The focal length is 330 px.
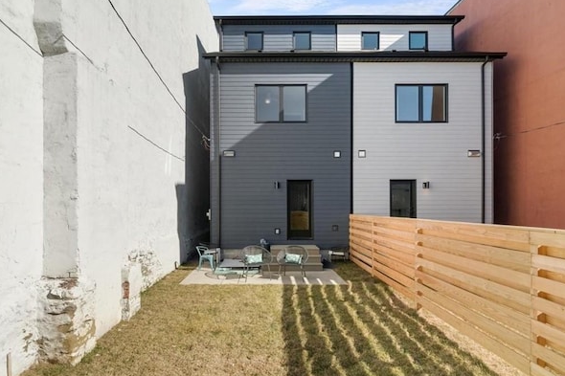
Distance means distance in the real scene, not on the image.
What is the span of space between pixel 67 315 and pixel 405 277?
16.2 ft

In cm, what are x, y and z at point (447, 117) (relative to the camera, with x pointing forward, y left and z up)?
(979, -496, 213)

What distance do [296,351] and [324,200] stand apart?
244 inches

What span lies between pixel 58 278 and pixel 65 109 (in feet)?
5.96

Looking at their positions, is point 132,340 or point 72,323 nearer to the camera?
point 72,323

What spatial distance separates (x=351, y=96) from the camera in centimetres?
979

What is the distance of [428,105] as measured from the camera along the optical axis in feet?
32.4

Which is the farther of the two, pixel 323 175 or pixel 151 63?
pixel 323 175

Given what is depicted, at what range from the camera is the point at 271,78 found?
31.9ft

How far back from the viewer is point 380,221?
22.9ft

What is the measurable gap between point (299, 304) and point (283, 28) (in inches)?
376

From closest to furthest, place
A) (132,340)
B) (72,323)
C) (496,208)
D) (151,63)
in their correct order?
(72,323) < (132,340) < (151,63) < (496,208)

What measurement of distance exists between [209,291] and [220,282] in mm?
663

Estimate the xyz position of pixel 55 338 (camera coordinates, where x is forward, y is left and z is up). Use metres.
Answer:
(3.44, 2.35, -1.55)

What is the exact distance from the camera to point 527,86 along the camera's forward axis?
10105 mm

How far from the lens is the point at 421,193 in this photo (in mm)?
9739

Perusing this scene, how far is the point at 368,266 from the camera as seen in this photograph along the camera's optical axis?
7.91 m

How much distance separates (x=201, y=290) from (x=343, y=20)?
32.4 feet

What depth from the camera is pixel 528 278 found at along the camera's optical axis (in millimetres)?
3070

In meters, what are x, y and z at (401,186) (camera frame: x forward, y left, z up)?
(9.87, -3.59, 0.06)

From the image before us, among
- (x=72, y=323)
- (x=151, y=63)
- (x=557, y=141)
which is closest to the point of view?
(x=72, y=323)

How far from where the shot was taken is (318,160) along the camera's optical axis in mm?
9739

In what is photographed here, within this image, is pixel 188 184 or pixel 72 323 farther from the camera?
pixel 188 184
